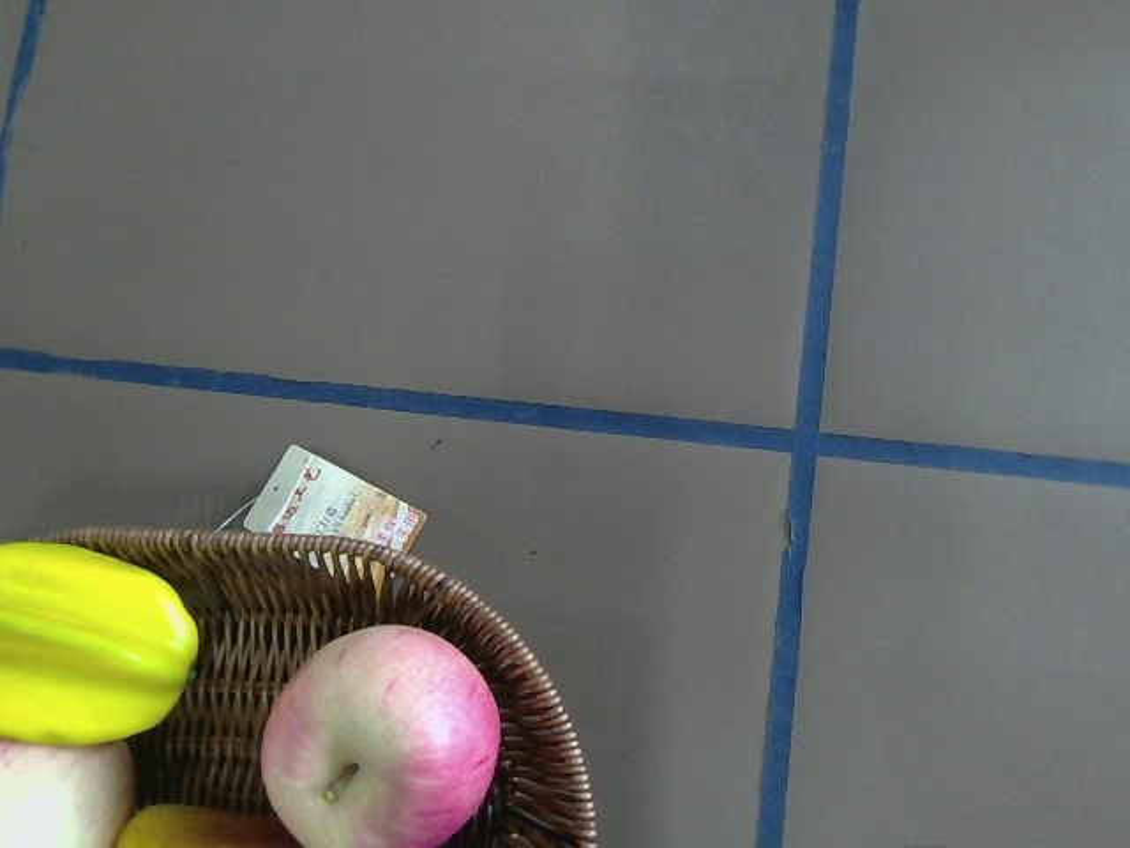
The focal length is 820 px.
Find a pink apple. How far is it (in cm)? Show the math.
Location: (382, 732)
Opposite edges: (263, 736), (498, 736)
Apparent span = 498 - 263 = 235 px
Real span ≈ 8.1 cm
Distance = focal length × real span / apparent span = 820 × 8.1 / 235 = 28.3 cm
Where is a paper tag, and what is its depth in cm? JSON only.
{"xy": [311, 495], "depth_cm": 35.9}
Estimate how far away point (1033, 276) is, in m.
0.34
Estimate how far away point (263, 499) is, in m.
0.36
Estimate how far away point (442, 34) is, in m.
0.39
